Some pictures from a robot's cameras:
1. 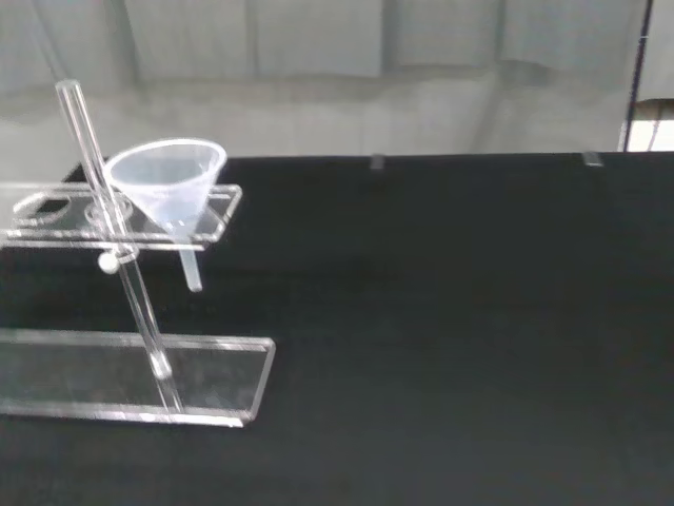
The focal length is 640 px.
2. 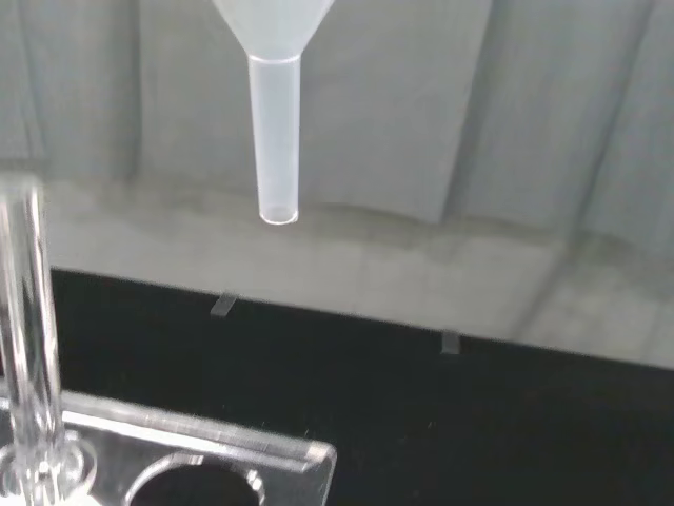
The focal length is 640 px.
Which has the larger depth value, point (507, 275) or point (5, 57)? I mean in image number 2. Point (507, 275)
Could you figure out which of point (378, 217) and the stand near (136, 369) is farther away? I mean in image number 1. Point (378, 217)
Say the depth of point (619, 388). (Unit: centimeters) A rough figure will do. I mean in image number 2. 64 centimetres
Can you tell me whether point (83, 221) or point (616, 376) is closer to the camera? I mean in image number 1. Point (83, 221)
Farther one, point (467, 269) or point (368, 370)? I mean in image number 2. Point (467, 269)
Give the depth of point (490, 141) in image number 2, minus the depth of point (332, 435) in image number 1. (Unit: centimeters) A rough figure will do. 12 centimetres
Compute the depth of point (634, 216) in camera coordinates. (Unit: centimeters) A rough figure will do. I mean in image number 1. 78 centimetres
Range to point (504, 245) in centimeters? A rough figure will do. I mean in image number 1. 75 centimetres
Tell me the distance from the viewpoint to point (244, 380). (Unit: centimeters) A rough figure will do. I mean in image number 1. 60 centimetres
